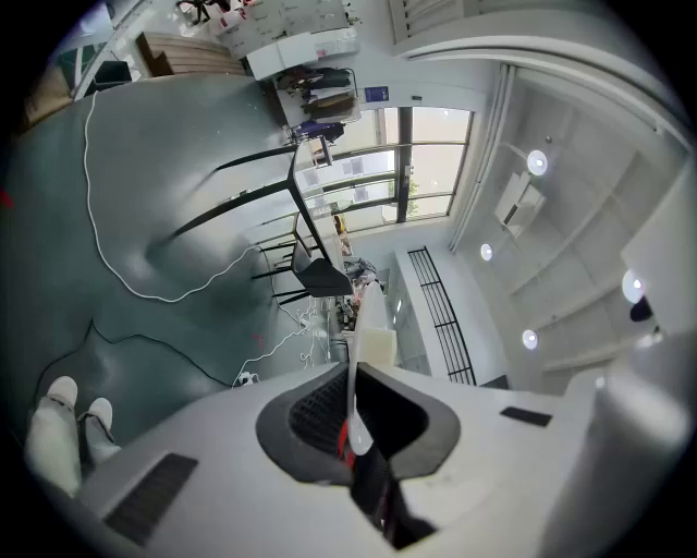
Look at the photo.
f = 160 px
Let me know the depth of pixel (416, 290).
17.7 ft
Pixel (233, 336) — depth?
3.0 ft
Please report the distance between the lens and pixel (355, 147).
10.9 ft
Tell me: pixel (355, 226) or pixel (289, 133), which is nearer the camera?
pixel (289, 133)
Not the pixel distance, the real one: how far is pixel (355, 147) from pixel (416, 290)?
15.2 ft
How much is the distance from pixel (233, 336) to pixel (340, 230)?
14.6 ft
